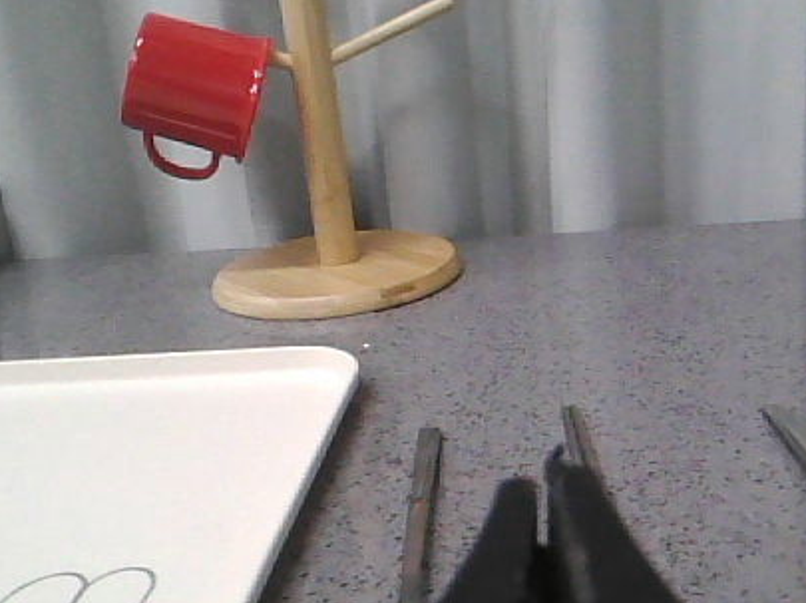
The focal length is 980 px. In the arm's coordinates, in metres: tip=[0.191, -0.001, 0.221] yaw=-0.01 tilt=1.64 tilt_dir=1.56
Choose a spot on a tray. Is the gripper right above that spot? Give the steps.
Tray: pixel (102, 504)
Spot straight below the gripper: below the picture
Error right in the picture ~ -0.173 m
Error up in the picture ~ 0.217 m
Picture right, in the arm's axes = (cos(yaw), sin(yaw)) = (cos(-0.01), sin(-0.01)) = (1.000, -0.010)
Picture up, in the arm's axes = (-sin(yaw), cos(yaw)) = (0.010, 1.000)
Move = error right * picture right + error up * picture up = -0.173 * (1.000, -0.010) + 0.217 * (0.010, 1.000) = (-0.171, 0.219) m
New position = tip + move = (0.191, -0.001) + (-0.171, 0.219) = (0.020, 0.218) m
Length of the move = sqrt((-0.171)**2 + 0.219**2) = 0.278 m
Lined up (within 0.02 m)? 0.278 >= 0.02, so no
